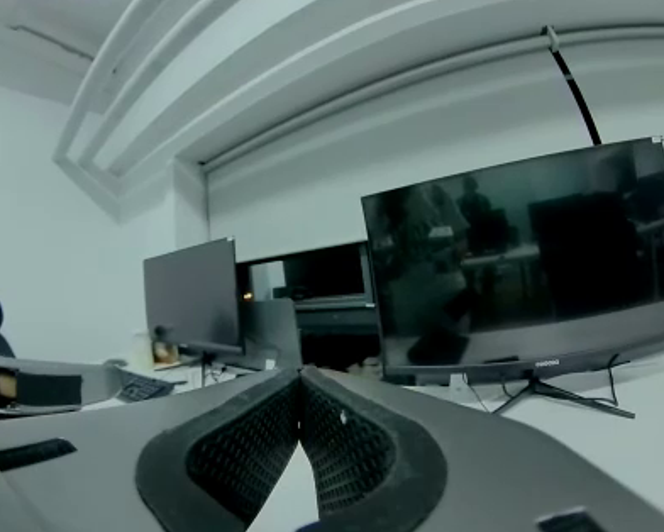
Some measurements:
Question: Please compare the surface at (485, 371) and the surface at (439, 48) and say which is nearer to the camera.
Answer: The surface at (485, 371)

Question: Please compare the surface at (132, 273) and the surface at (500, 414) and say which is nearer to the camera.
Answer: The surface at (500, 414)

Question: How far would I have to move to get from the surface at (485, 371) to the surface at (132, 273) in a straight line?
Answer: 1.841 m

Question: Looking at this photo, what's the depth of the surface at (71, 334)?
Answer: 1.099 m

